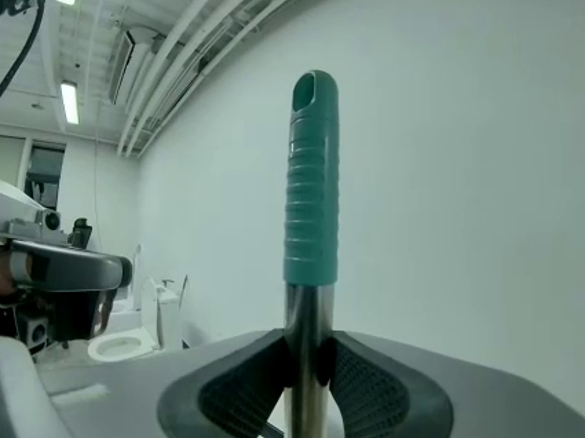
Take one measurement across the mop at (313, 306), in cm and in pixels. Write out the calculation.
Actual span ~ 2.3 cm
Edge pixels: (285, 306), (332, 307)
Span in pixels = sqrt((332 - 285)**2 + (307 - 306)**2) = 47 px
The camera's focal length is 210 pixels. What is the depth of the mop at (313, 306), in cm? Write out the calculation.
Distance = focal length * actual span / span in pixels = 210 * 2.3 / 47 = 10.3 cm
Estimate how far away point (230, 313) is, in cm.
112.2
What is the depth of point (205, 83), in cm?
157.6
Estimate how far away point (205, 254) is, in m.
1.318
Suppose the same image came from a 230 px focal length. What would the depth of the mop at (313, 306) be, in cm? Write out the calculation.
Distance = focal length * actual span / span in pixels = 230 * 2.3 / 47 = 11.3 cm
